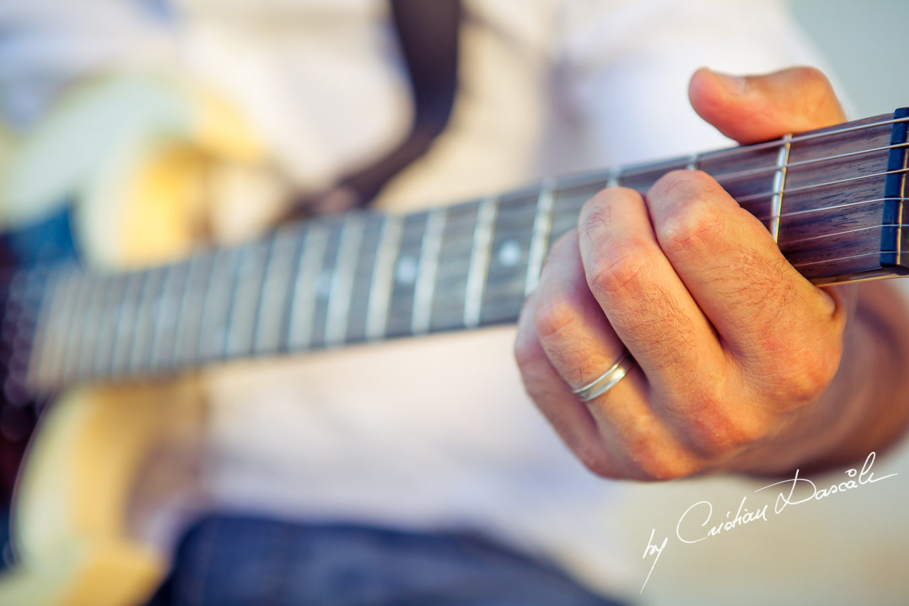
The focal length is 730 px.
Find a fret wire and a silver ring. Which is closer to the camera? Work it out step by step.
Fret wire: pixel (479, 260), depth ~ 27.1 cm
Silver ring: pixel (607, 379), depth ~ 21.9 cm
Comparison: 21.9 < 27.1
Closer: silver ring
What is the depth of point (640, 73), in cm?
35.6
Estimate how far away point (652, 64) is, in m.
0.352
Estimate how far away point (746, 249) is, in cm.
19.1
